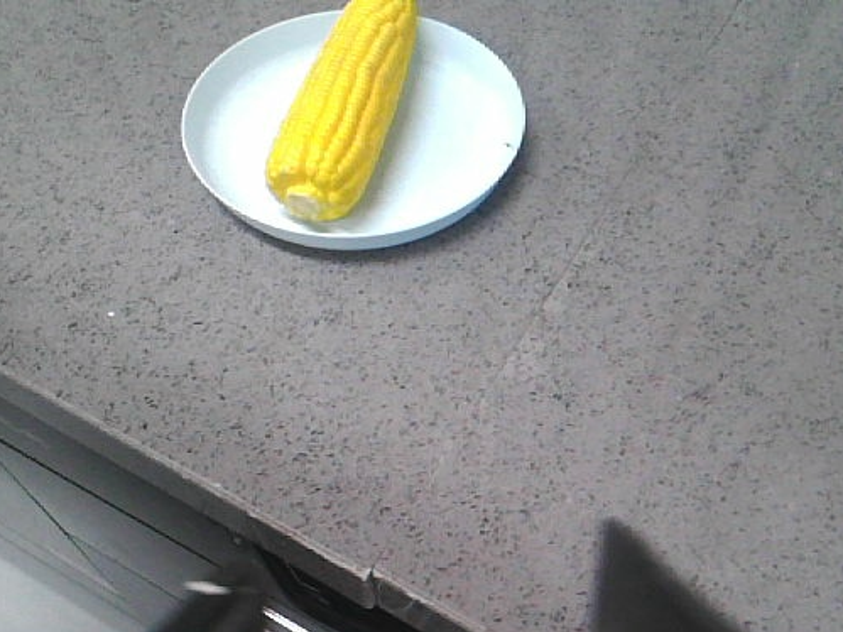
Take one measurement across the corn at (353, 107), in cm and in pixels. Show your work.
Real span ≈ 4.9 cm
Edge pixels: (302, 87), (391, 123)
Span in pixels = √((391 − 302)² + (123 − 87)²) = 96 px
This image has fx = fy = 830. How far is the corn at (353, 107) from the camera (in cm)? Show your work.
Distance from the camera = focal length × real span / span in pixels = 830 × 4.9 / 96 = 42.4 cm
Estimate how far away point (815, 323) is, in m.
0.397
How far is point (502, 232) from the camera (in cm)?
43.0
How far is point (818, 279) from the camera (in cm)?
41.2
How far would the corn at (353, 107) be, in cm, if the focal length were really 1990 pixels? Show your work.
Distance from the camera = focal length × real span / span in pixels = 1990 × 4.9 / 96 = 101.6 cm
